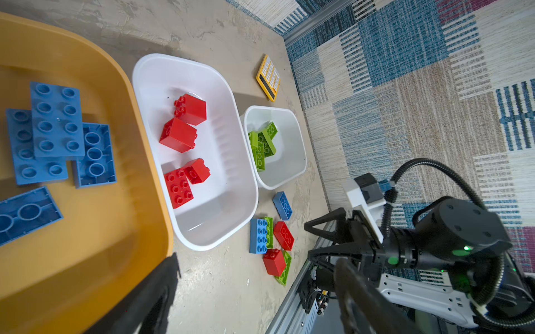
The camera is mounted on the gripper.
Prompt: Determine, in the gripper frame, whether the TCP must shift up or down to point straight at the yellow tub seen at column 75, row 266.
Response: down

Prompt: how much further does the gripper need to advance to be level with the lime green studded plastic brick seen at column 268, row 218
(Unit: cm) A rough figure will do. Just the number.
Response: 27

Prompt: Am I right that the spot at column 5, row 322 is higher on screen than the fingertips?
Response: no

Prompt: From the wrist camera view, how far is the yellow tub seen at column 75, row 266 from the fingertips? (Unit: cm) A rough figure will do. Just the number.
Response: 21

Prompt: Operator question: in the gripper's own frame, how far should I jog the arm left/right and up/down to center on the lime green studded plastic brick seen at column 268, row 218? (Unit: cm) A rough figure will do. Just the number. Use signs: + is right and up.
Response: 3, -22

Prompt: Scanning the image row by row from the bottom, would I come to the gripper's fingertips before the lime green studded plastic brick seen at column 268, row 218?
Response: yes

